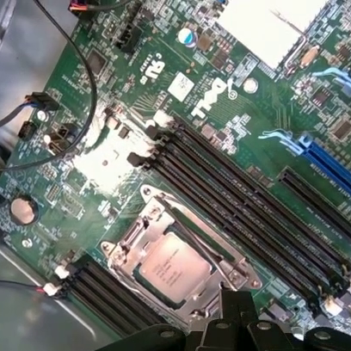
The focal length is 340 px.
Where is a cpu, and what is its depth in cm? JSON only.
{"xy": [170, 267], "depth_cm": 23.2}
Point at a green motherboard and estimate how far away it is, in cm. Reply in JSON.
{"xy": [218, 90], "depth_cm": 19.8}
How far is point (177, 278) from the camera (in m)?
0.233
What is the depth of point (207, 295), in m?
0.233
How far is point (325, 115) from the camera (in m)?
0.189
